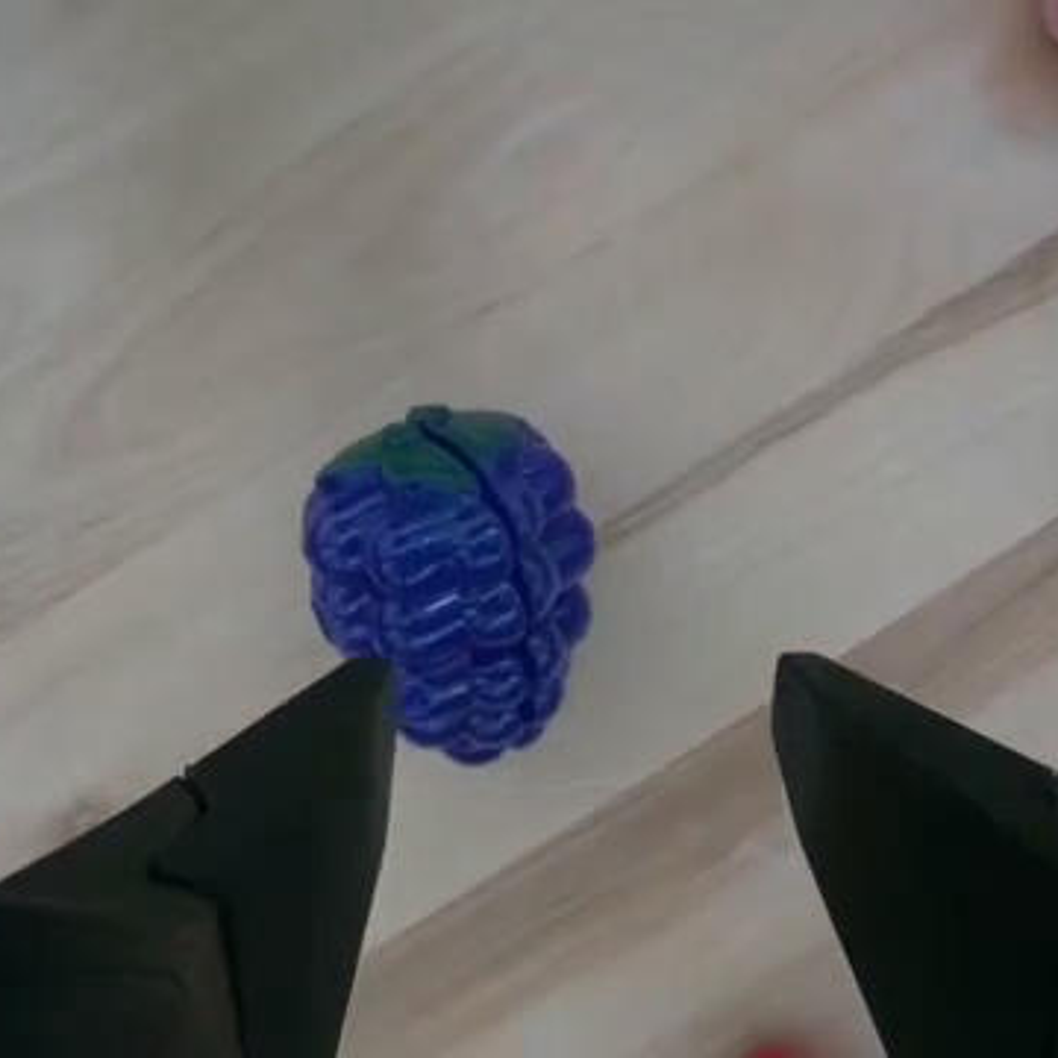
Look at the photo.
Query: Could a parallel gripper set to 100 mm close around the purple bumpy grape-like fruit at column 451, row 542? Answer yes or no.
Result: yes
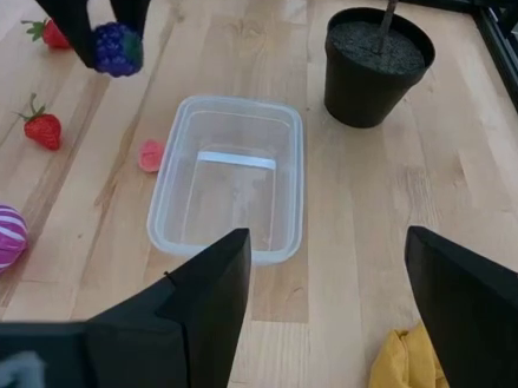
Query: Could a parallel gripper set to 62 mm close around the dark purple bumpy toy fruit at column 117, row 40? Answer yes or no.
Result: yes
